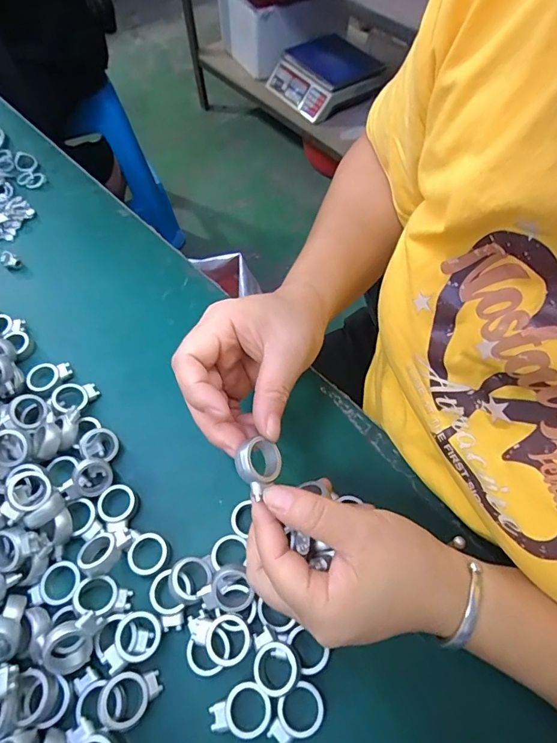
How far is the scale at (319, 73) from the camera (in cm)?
133.4
